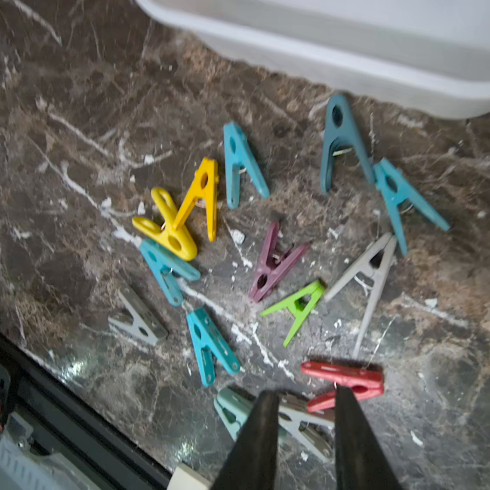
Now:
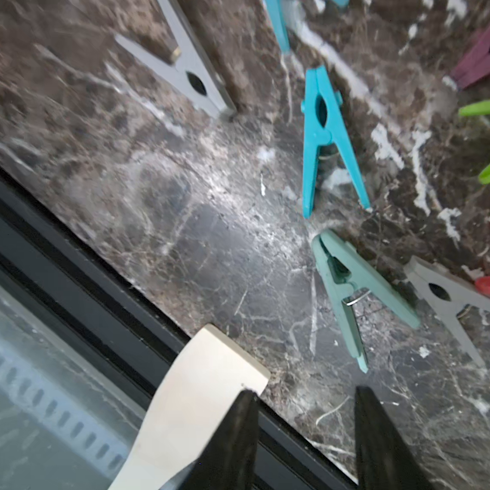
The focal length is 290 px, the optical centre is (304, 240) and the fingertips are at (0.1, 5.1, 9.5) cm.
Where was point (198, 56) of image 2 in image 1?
[141, 318]
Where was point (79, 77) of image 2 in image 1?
[98, 333]
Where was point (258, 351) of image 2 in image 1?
[211, 475]
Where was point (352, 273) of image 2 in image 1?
[236, 416]
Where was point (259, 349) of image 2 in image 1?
[212, 474]
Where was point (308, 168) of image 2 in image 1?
[200, 360]
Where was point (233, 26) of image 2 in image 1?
[158, 295]
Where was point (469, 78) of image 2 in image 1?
[256, 298]
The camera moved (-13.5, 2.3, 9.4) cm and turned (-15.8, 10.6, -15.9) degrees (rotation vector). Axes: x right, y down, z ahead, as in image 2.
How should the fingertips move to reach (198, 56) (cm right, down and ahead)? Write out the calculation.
In image 1: (141, 318)
Lens distortion: small
With the camera's turn undone = (141, 318) rotated by (15.8, -10.6, 15.9) degrees = (59, 181)
Parallax in x = 59 - 198 = -139 px
Pixels from centre = 59 - 304 = -245 px
Depth = (focal length · move right - pixels from centre · move ahead) / parallax = (290 · (-13.5) - (-245) · 9.4) / (-139) = (-3915 - (-2303)) / (-139) = -1612 / (-139) = 11.6 cm
Right of the camera ≈ -4.3 cm
Down from the camera ≈ -6.8 cm
Offset = (right, down, depth) - fingertips = (-4.3, -6.8, 11.6) - (0.1, 5.1, 9.5) = (-4.4, -11.9, 2.1) cm
Between the fingers? no
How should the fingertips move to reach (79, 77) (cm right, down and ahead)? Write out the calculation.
In image 1: (98, 333)
Lens distortion: small, but non-square pixels can throw off triangulation
Estimated depth ≈ 14.0 cm
Right of the camera ≈ -10.9 cm
Down from the camera ≈ -7.4 cm
Offset = (right, down, depth) - fingertips = (-10.9, -7.4, 14.0) - (0.1, 5.1, 9.5) = (-11.0, -12.5, 4.5) cm
Between the fingers? no
